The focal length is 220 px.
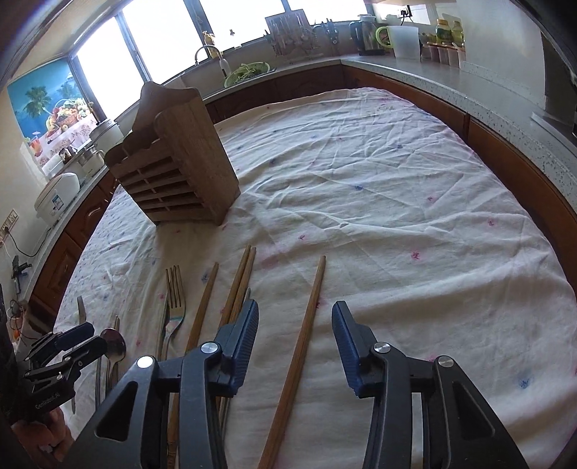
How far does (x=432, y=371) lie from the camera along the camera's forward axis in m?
0.060

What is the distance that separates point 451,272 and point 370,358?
0.104 metres

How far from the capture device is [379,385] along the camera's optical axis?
0.199ft

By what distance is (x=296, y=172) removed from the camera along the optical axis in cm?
26.4

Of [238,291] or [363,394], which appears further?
[238,291]

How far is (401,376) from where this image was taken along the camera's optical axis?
0.057 metres

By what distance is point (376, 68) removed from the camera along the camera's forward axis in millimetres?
517

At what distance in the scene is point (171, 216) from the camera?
0.264 m

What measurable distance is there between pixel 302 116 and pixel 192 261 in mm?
348

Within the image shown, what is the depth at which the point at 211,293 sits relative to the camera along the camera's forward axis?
180 mm

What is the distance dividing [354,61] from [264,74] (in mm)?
542

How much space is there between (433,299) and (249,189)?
0.758ft

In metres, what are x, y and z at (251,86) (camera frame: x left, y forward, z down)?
(0.194, 0.973, -0.778)

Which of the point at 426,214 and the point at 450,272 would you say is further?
the point at 426,214

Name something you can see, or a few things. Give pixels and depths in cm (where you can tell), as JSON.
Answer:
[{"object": "wrinkled floral tablecloth", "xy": [379, 202], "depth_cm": 19.2}, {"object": "rice cooker", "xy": [57, 196]}]

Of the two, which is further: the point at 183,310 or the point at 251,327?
the point at 183,310

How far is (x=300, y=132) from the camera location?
0.349 metres

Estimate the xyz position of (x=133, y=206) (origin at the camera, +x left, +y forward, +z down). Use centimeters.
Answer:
(33.1, 39.2, -6.4)
